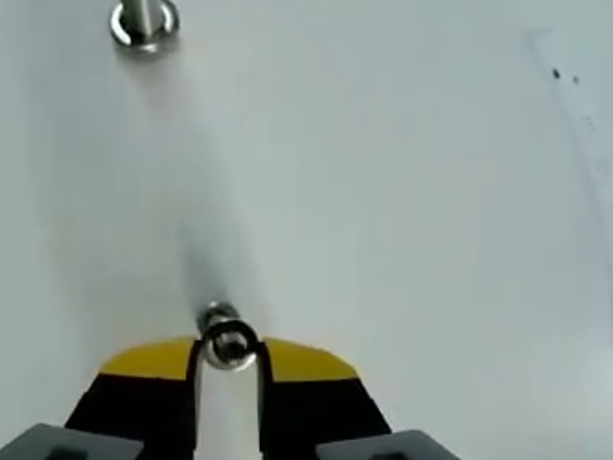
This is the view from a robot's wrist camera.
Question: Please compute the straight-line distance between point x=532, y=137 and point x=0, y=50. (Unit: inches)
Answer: approximately 13.9 inches

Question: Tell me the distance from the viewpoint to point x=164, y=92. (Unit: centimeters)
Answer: approximately 17.7 centimeters

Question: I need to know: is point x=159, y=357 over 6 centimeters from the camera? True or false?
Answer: true

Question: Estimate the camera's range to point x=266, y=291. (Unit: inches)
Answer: approximately 7.2 inches

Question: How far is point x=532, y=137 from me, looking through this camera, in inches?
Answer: approximately 9.8 inches

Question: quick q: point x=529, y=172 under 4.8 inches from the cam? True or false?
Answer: false

